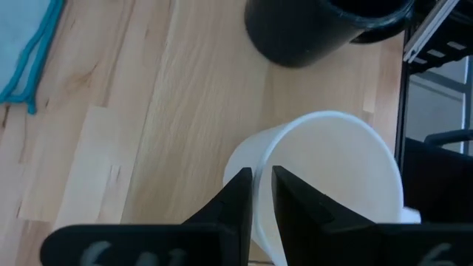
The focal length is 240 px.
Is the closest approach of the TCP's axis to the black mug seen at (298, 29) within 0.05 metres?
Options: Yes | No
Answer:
No
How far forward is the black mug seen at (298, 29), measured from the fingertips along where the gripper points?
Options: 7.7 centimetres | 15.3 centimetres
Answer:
7.7 centimetres
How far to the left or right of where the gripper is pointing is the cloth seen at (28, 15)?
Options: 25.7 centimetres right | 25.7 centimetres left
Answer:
25.7 centimetres left
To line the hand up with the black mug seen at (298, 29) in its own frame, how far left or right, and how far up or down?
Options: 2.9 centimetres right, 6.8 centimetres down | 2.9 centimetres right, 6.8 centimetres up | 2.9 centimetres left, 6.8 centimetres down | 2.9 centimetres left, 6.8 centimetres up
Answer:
2.9 centimetres right, 6.8 centimetres up
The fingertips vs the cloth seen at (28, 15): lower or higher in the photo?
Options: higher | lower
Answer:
lower
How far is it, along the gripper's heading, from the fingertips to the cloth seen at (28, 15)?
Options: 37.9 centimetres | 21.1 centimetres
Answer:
21.1 centimetres
